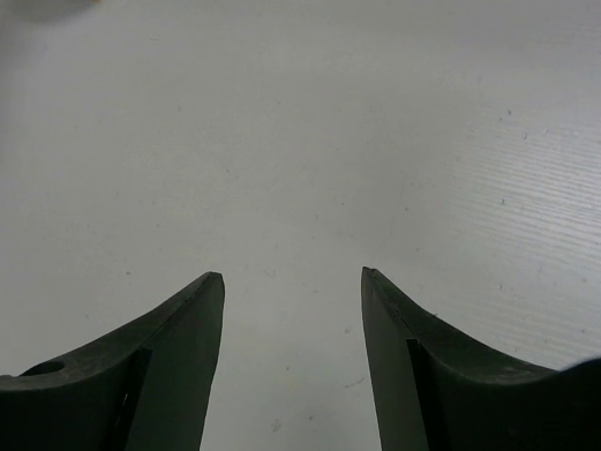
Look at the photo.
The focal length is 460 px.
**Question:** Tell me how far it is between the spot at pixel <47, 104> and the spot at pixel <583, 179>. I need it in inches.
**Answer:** 18.9 inches.

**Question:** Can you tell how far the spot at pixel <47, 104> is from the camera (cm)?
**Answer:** 46.4 centimeters.

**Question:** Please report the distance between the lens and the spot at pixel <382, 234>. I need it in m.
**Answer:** 0.309 meters.

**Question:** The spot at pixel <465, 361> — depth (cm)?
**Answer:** 7.4 centimeters.

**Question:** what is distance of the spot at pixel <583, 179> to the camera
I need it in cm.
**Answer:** 26.7 centimeters.

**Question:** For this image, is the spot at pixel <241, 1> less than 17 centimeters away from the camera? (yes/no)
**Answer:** No.

